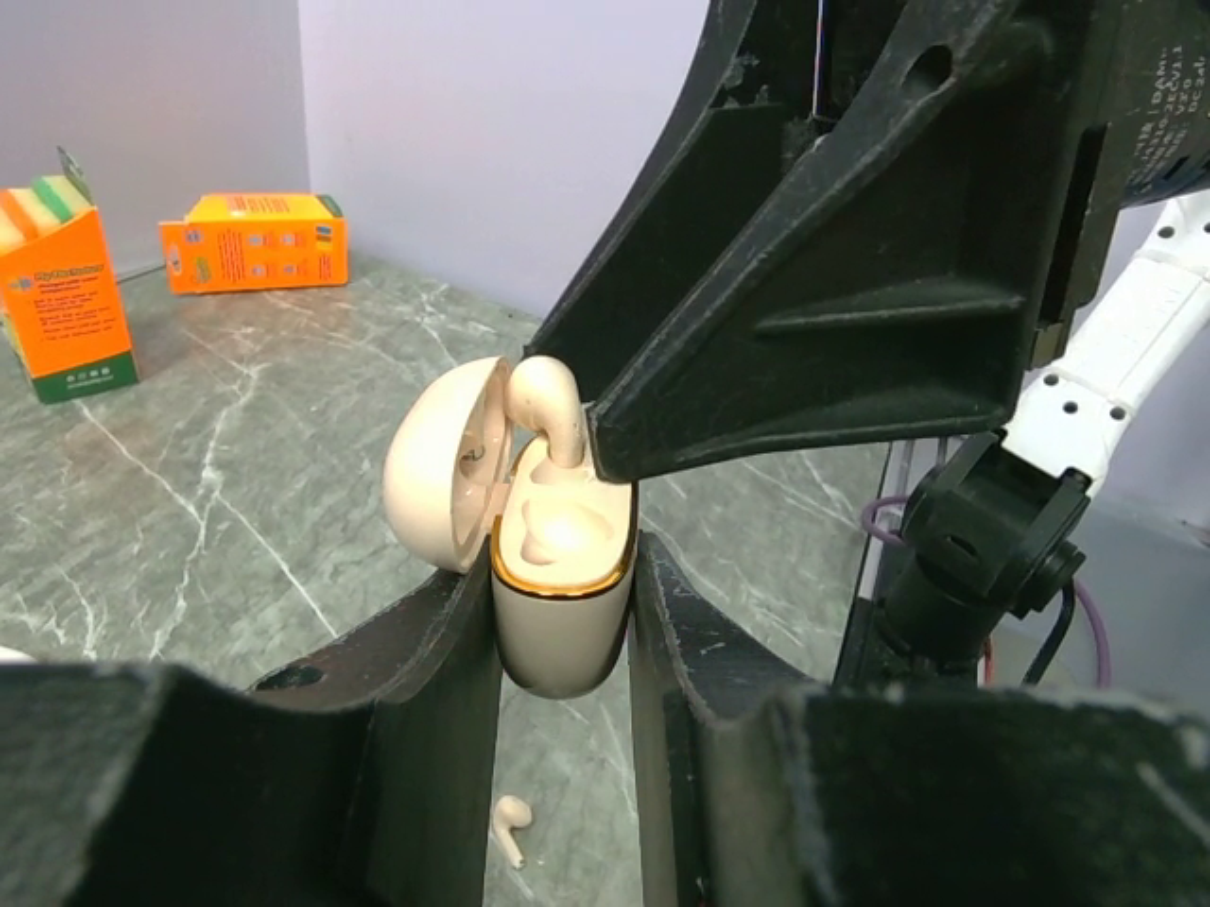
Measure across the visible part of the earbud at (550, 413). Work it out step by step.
True size ~ 1.1 cm
Endpoints: (533, 429), (578, 388)
Apparent size = sqrt((578 - 533)**2 + (429 - 388)**2) = 61 px
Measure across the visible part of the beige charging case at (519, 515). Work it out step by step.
True size ~ 5.0 cm
Endpoints: (421, 394), (620, 639)
Apparent size = sqrt((620 - 421)**2 + (639 - 394)**2) = 316 px
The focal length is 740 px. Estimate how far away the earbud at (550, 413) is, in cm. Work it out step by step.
Distance = focal length * true size / apparent size = 740 * 1.1 / 61 = 13.3 cm
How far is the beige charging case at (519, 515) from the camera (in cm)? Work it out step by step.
Distance = focal length * true size / apparent size = 740 * 5.0 / 316 = 11.7 cm
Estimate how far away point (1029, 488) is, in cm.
38.7
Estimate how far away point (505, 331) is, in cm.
74.0
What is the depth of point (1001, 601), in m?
0.394
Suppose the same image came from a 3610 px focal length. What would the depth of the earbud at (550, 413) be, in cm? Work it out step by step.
Distance = focal length * true size / apparent size = 3610 * 1.1 / 61 = 65.1 cm
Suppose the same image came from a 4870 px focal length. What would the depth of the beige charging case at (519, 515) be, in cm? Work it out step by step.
Distance = focal length * true size / apparent size = 4870 * 5.0 / 316 = 77.1 cm
